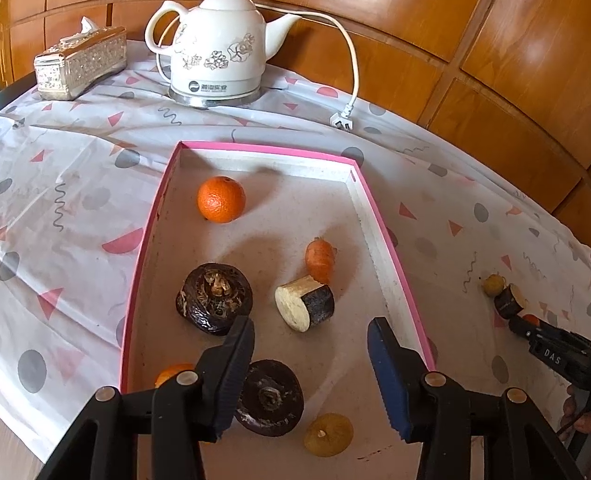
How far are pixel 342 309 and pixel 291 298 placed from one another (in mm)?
53

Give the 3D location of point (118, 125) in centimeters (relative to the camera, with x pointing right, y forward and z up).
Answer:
(-23.5, 30.5, 15.1)

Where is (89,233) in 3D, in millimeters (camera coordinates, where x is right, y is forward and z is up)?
(-178, 201, 7)

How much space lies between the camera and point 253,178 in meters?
0.28

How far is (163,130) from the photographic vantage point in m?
0.30

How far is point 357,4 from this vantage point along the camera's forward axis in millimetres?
342

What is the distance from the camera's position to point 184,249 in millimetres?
210

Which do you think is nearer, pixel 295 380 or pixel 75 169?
pixel 295 380

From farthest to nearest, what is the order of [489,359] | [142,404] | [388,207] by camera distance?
[388,207] → [489,359] → [142,404]

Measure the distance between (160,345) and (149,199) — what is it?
13.9cm

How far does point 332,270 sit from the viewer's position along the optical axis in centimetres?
21.6

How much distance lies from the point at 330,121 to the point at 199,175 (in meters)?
0.22

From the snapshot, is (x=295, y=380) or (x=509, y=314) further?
(x=509, y=314)

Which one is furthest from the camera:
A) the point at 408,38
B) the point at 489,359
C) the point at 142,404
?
the point at 408,38

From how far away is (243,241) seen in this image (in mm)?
229

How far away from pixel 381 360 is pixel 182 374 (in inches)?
2.61

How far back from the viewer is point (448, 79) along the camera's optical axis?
38.5cm

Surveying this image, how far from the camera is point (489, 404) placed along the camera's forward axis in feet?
0.20

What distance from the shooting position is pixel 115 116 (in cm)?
31.4

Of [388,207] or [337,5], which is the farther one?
[337,5]

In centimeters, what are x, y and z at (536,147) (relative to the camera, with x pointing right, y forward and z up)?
(46.1, 38.7, 18.5)

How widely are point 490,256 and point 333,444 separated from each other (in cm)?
32.5

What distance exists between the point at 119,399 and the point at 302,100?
479 millimetres
